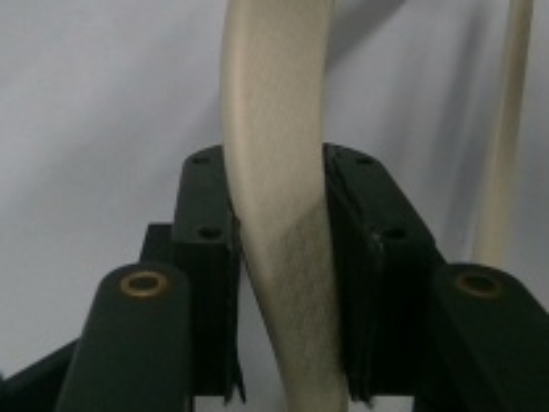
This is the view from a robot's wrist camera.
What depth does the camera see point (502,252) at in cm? 14.0
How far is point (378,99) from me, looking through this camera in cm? 14.6
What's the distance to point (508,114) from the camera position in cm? 15.6
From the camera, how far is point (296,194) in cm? 8.2
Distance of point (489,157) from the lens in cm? 14.9
